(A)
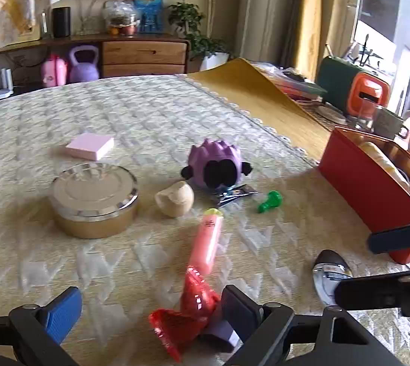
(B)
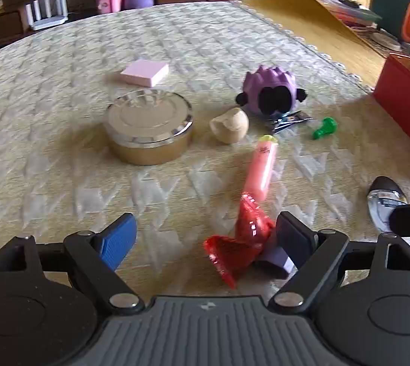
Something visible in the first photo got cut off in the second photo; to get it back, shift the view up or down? Up
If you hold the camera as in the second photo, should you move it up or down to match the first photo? Up
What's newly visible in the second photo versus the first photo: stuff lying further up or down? Down
